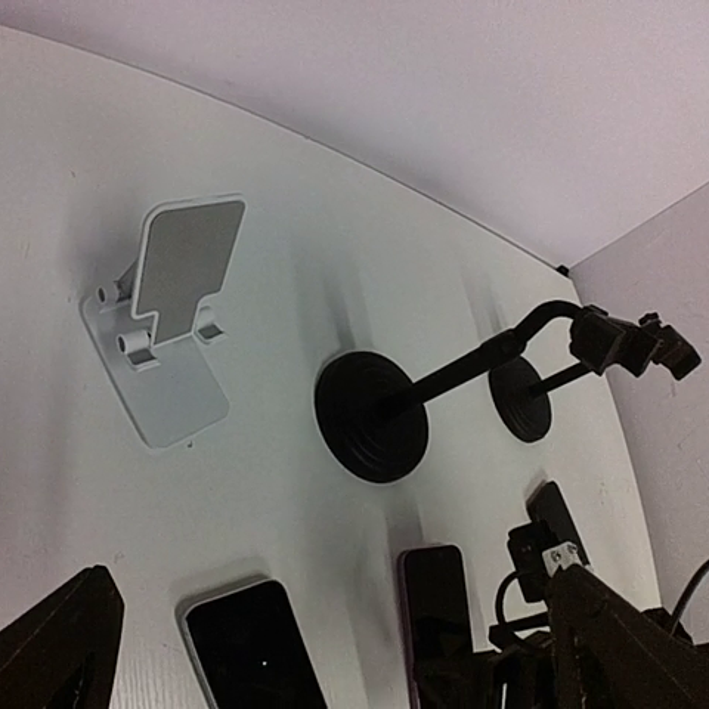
Query: Which image direction, left or right, takes a centred tool away from the phone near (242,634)?
Result: Right.
Query: Would the phone mostly fit inside a crop of the image's left half?
Result: Yes.
